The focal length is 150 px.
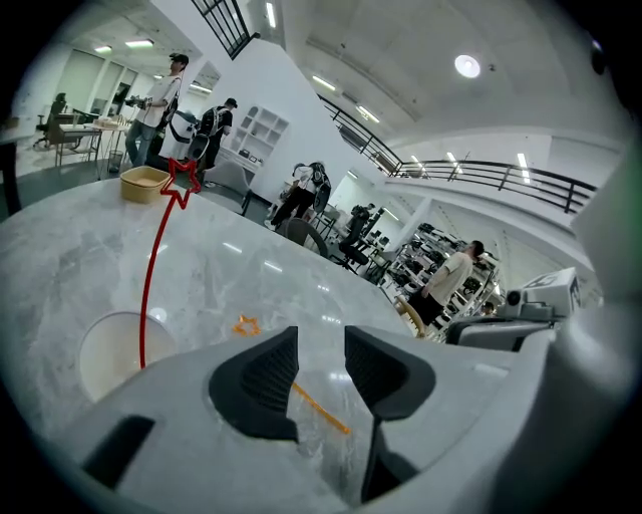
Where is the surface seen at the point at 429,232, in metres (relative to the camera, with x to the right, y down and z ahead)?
(2.353, -0.437, 2.862)

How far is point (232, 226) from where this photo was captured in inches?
17.09

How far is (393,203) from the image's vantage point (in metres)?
4.495

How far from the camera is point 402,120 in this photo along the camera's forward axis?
3.509 meters

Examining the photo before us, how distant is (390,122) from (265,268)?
594.0 cm

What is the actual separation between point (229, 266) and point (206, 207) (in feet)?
0.939

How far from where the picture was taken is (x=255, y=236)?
1.544ft

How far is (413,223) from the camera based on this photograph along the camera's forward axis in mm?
3174

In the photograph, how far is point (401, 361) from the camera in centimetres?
5.5

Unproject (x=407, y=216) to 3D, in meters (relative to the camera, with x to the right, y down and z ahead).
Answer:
(2.661, -1.116, 4.229)

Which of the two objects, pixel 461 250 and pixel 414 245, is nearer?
pixel 461 250

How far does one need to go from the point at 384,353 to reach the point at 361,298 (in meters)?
0.512

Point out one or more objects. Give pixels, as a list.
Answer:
- cup [105,356]
- red star stick [146,292]

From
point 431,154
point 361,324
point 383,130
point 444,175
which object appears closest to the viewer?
point 361,324

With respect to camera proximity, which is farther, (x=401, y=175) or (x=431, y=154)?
(x=401, y=175)

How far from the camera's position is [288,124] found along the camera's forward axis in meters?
2.668

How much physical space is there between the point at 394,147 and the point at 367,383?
618.1 cm

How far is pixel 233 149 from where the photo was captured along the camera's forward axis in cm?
265.7
